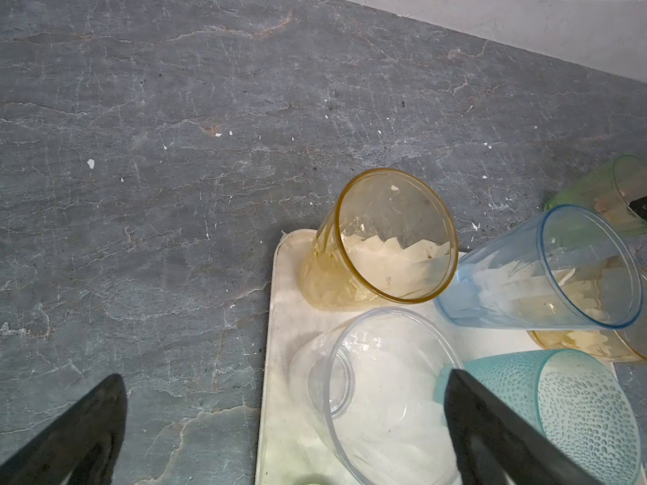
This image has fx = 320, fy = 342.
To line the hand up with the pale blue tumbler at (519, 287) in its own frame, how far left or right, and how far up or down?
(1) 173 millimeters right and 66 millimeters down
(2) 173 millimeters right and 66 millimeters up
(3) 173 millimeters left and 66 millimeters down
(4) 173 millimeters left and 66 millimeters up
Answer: 1
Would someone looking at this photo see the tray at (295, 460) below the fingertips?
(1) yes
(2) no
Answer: 1
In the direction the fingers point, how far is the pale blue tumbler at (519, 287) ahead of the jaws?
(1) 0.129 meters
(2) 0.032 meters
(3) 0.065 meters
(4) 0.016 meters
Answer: 1
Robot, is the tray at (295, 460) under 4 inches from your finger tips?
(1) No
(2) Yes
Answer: 1
